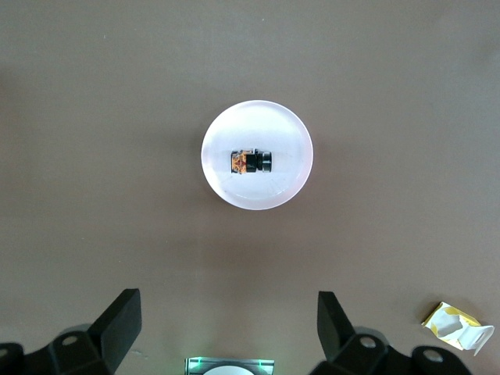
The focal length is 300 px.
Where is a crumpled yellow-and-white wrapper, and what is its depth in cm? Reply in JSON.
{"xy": [460, 325], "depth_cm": 62.2}
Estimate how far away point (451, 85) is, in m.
0.490
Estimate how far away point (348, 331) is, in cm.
11.4
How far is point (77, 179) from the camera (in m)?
0.523
